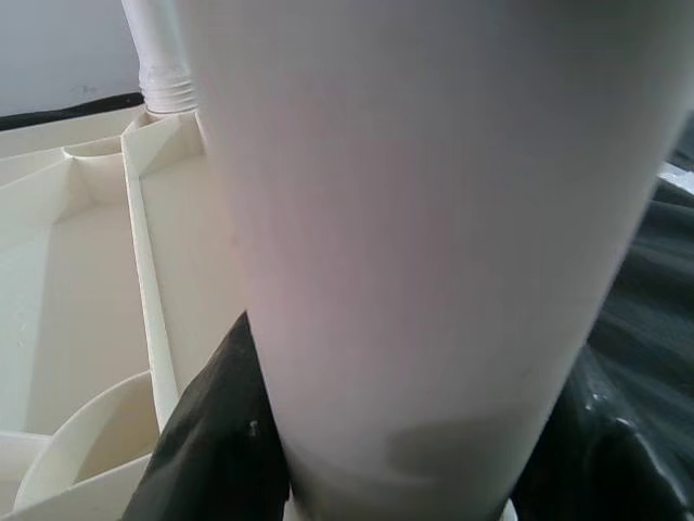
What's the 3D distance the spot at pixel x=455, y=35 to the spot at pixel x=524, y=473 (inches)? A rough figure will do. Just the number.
2
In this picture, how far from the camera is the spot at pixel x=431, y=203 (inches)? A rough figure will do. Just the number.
2
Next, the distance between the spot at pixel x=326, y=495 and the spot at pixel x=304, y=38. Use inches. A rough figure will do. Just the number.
2
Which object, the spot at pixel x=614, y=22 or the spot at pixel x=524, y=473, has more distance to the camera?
spot at pixel x=524, y=473
